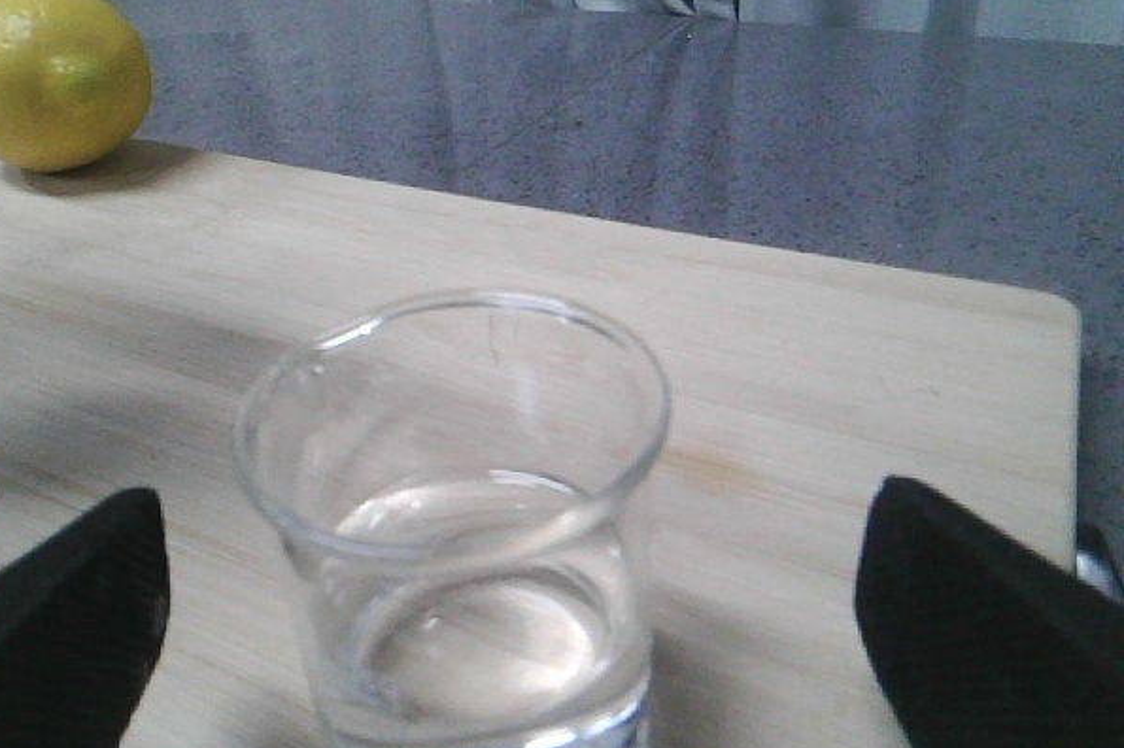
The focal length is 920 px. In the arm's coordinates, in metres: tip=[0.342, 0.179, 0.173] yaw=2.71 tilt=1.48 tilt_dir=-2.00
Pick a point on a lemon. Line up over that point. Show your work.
Lemon: pixel (42, 67)
Spot straight below the gripper: (549, 737)
Offset right in the picture: about -0.152 m
Offset up in the picture: about 0.215 m
Picture right, in the arm's axes = (cos(yaw), sin(yaw)) = (cos(2.71), sin(2.71)) = (-0.908, 0.418)
Picture up, in the arm's axes = (-sin(yaw), cos(yaw)) = (-0.418, -0.908)
Move = offset right * picture right + offset up * picture up = -0.152 * (-0.908, 0.418) + 0.215 * (-0.418, -0.908) = (0.048, -0.259) m
Target = tip + move = (0.342, 0.179) + (0.048, -0.259) = (0.390, -0.080) m
Length of the move = sqrt(0.048^2 + (-0.259)^2) = 0.263 m
Lined up before moving (within 0.02 m)? 0.263 >= 0.02, so no
